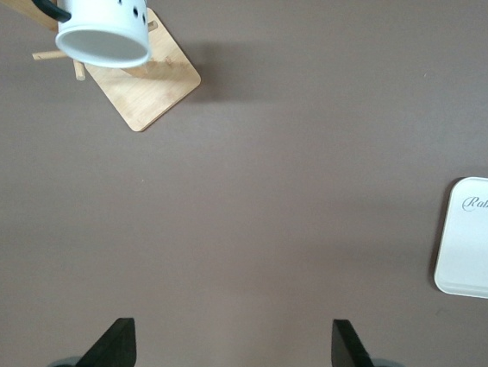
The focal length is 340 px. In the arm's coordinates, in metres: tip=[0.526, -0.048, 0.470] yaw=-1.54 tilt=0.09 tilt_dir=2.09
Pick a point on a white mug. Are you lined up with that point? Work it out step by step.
White mug: pixel (101, 32)
Going straight down, the gripper lands at: (268, 211)
Offset right in the image: about -0.152 m
Offset up in the image: about 0.220 m
Image right, in the arm's axes = (cos(yaw), sin(yaw)) = (cos(-1.54), sin(-1.54)) = (0.031, -1.000)
Image up, in the arm's axes = (-sin(yaw), cos(yaw)) = (1.000, 0.031)
Move = offset right * image right + offset up * image up = -0.152 * (0.031, -1.000) + 0.220 * (1.000, 0.031) = (0.215, 0.159) m
Target = tip + move = (0.526, -0.048) + (0.215, 0.159) = (0.741, 0.111) m
Distance to move = sqrt(0.215^2 + 0.159^2) = 0.267 m
Lined up (within 0.02 m)? 0.267 >= 0.02, so no
